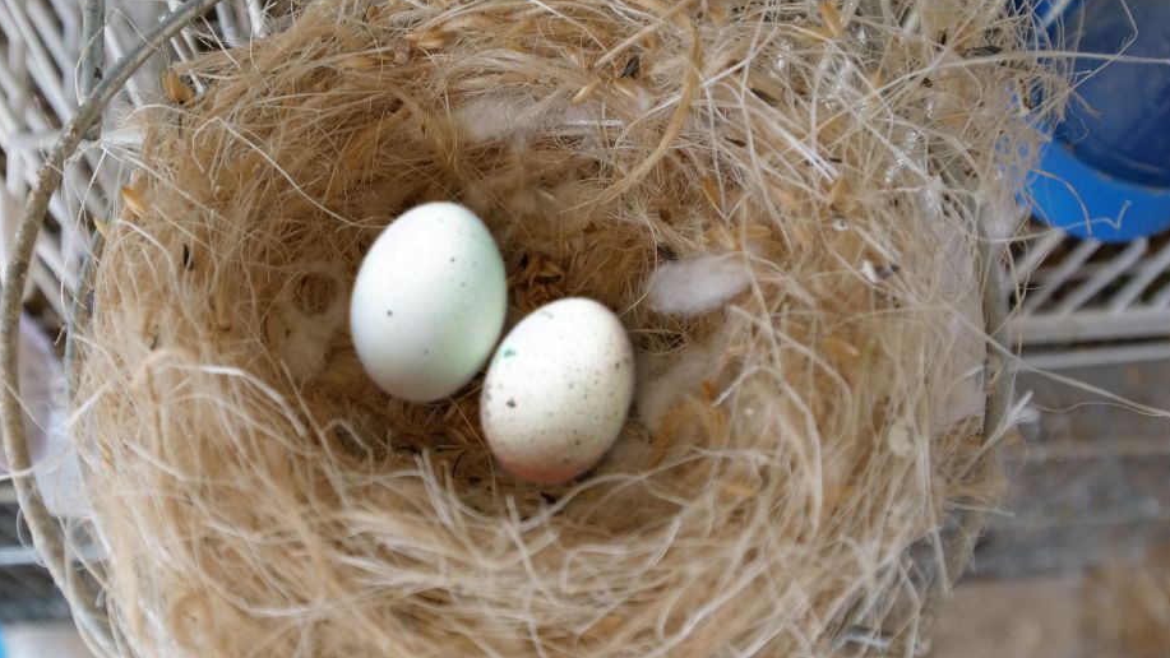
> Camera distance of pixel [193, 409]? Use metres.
Roughly 0.109 metres from the viewpoint.
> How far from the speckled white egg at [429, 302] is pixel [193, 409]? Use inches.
~0.9 inches
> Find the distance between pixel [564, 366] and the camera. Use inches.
Roughly 4.8 inches from the viewpoint.
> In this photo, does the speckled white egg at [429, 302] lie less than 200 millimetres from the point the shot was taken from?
Yes
